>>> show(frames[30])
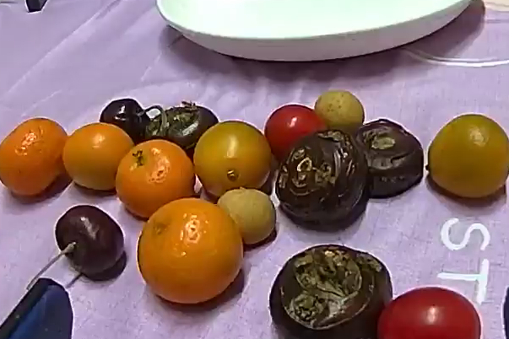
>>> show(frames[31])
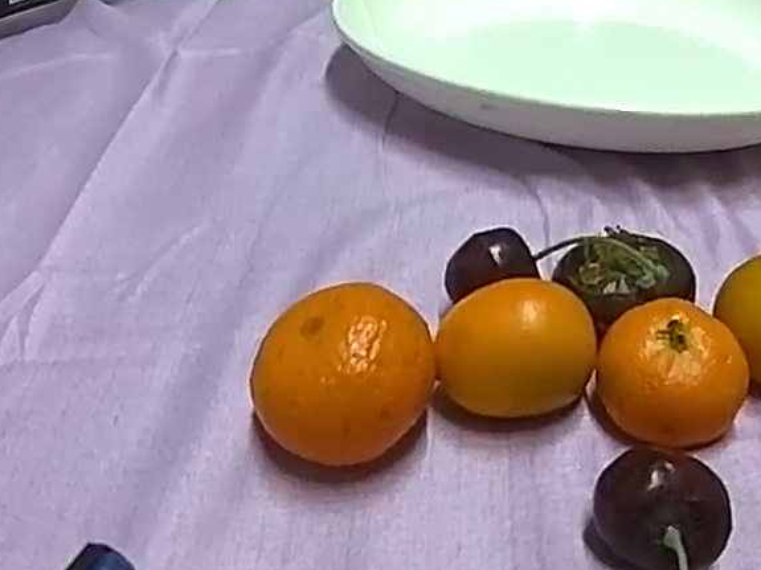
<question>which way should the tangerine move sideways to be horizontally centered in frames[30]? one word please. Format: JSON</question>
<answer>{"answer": "right"}</answer>
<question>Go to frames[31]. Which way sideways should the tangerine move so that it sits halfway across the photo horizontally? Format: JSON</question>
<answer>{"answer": "left"}</answer>
